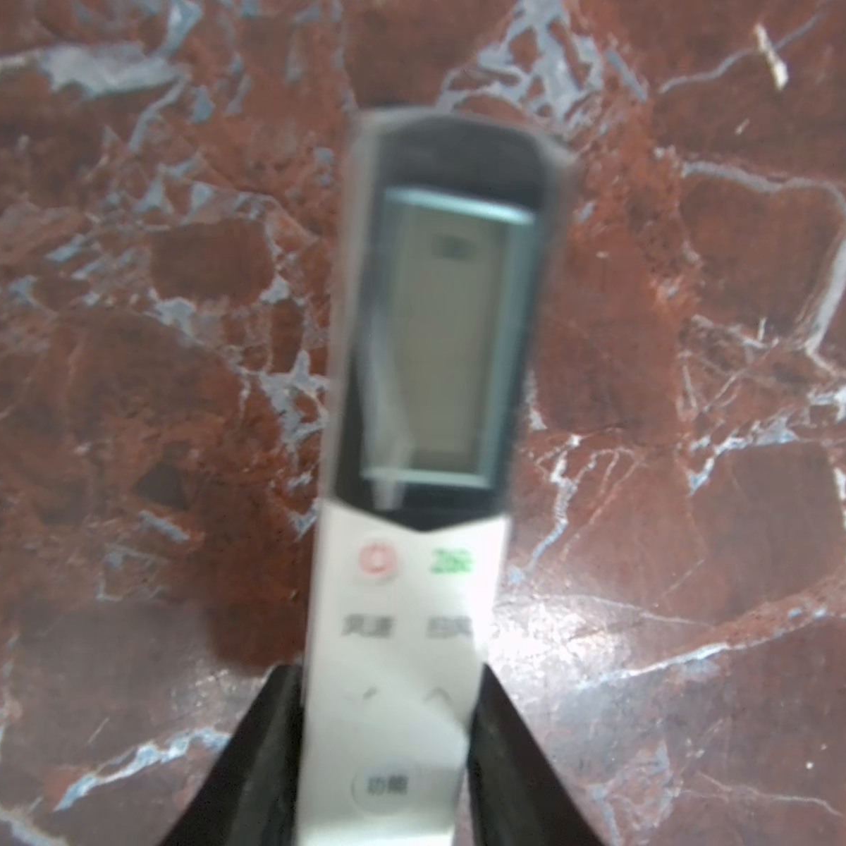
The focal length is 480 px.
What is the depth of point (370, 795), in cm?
7.7
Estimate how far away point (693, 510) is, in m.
0.11
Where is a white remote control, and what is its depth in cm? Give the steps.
Pixel: (436, 524)
Endpoints: (323, 471), (506, 500)
Size in the image = √((506 − 323)² + (500 − 471)²) = 185 px
Physical size ≈ 2.8 cm
Distance = focal length × physical size / size in the image = 480 × 2.8 / 185 = 7.3 cm
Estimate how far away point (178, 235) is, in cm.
8.2
